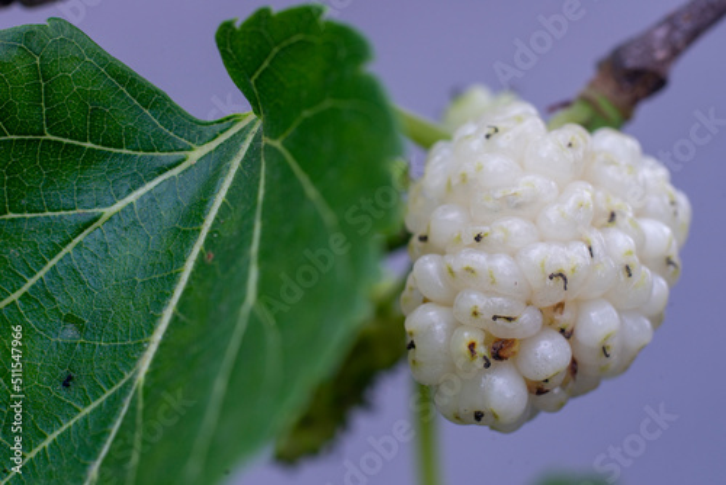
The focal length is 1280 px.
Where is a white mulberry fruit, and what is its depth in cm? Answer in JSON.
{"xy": [535, 262], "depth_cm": 5.7}
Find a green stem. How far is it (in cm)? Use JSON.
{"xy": [421, 129], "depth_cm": 7.2}
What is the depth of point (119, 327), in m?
0.057
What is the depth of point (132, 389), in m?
0.056
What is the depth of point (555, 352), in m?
0.058
